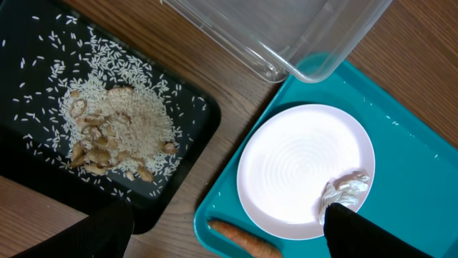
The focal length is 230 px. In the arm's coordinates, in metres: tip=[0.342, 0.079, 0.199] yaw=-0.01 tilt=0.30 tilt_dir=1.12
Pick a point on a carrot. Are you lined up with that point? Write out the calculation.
Carrot: at (247, 244)
Where the gripper would land: (208, 127)
Error right in the picture ≈ 0.051 m
Error up in the picture ≈ -0.159 m
Picture right, in the arm's axes = (cos(yaw), sin(yaw)) = (cos(-0.01), sin(-0.01)) = (1.000, -0.010)
Picture up, in the arm's axes = (-sin(yaw), cos(yaw)) = (0.010, 1.000)
Move = error right × picture right + error up × picture up = 0.051 × (1.000, -0.010) + (-0.159) × (0.010, 1.000) = (0.049, -0.160) m
Goal = tip + move = (0.342, 0.079) + (0.049, -0.160) = (0.391, -0.081) m
Length of the move = √(0.049² + (-0.160)²) = 0.167 m
Lined up (within 0.02 m)? 0.167 ≥ 0.02, so no
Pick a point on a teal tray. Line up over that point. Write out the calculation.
Teal tray: at (409, 206)
Where the gripper would land: (208, 127)
Error right in the picture ≈ 0.306 m
Error up in the picture ≈ -0.128 m
Picture right, in the arm's axes = (cos(yaw), sin(yaw)) = (cos(-0.01), sin(-0.01)) = (1.000, -0.010)
Picture up, in the arm's axes = (-sin(yaw), cos(yaw)) = (0.010, 1.000)
Move = error right × picture right + error up × picture up = 0.306 × (1.000, -0.010) + (-0.128) × (0.010, 1.000) = (0.305, -0.131) m
Goal = tip + move = (0.342, 0.079) + (0.305, -0.131) = (0.647, -0.052) m
Length of the move = √(0.305² + (-0.131)²) = 0.332 m
Lined up before the move (within 0.02 m)? 0.332 ≥ 0.02, so no
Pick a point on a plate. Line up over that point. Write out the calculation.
Plate: at (308, 150)
Where the gripper would land: (208, 127)
Error right in the picture ≈ 0.131 m
Error up in the picture ≈ -0.031 m
Picture right, in the arm's axes = (cos(yaw), sin(yaw)) = (cos(-0.01), sin(-0.01)) = (1.000, -0.010)
Picture up, in the arm's axes = (-sin(yaw), cos(yaw)) = (0.010, 1.000)
Move = error right × picture right + error up × picture up = 0.131 × (1.000, -0.010) + (-0.031) × (0.010, 1.000) = (0.131, -0.032) m
Goal = tip + move = (0.342, 0.079) + (0.131, -0.032) = (0.473, 0.047) m
Length of the move = √(0.131² + (-0.032)²) = 0.135 m
Lined up before the move (within 0.02 m)? 0.135 ≥ 0.02, so no
